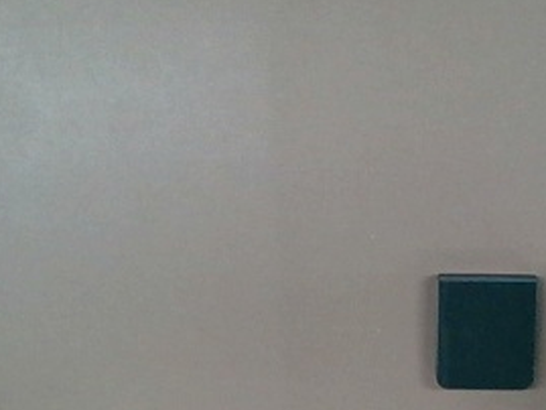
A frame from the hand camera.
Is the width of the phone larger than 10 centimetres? no
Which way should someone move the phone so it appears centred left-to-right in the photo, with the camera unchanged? left
